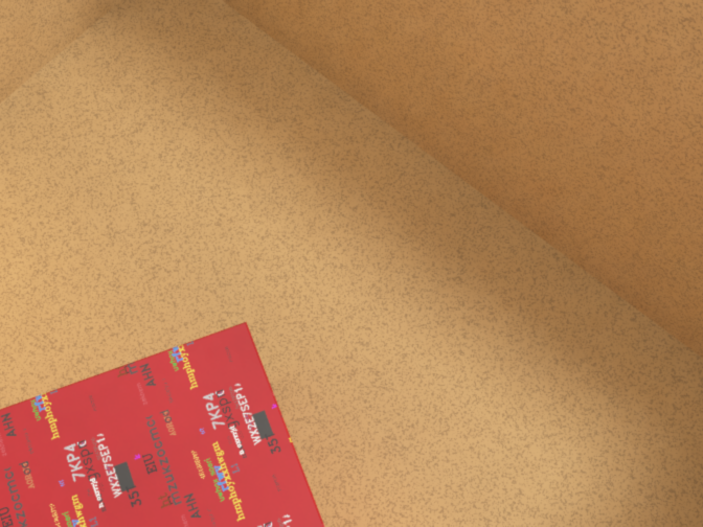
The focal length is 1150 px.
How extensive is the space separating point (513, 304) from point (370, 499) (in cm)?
11.0

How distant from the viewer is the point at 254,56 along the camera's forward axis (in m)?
0.574

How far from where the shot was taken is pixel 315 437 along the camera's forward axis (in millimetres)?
495

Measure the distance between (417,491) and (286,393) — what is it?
0.233 ft

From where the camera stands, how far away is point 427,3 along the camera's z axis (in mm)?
459

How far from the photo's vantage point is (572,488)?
0.487 meters

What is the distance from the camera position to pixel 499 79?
0.462 metres

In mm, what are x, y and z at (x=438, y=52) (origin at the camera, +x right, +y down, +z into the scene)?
(36, -88, 479)

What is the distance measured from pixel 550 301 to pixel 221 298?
0.149 metres

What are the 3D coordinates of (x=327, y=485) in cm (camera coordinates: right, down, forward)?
(-1.0, 9.4, 48.6)

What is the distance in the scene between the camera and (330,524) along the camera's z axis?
47.9 cm

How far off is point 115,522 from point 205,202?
17.5cm

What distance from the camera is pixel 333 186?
54.5 centimetres

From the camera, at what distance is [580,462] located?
49.2cm

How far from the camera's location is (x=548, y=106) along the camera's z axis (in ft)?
1.481

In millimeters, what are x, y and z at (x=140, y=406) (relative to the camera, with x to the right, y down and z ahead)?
(-79, 53, 433)
